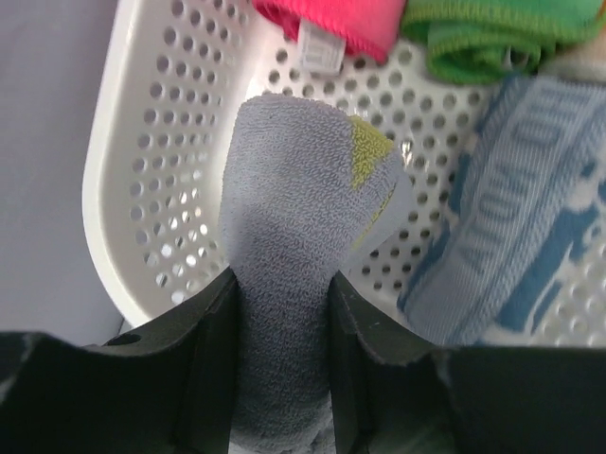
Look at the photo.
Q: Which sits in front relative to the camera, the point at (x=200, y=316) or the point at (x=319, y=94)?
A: The point at (x=200, y=316).
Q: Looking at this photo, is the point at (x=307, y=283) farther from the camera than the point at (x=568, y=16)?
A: Nope.
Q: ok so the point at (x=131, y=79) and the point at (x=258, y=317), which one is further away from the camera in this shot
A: The point at (x=131, y=79).
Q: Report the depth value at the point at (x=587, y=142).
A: 13.9 centimetres.
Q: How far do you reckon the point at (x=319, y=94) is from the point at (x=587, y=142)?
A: 12.4 centimetres.
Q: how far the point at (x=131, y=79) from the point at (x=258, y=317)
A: 11.0 centimetres.
